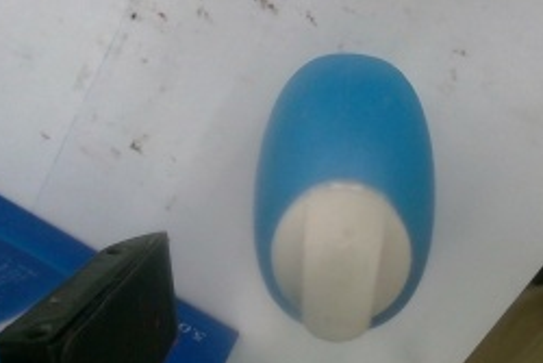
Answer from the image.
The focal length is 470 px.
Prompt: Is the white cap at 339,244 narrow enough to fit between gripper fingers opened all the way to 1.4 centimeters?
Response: No.

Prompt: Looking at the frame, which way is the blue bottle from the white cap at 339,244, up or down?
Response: Up.

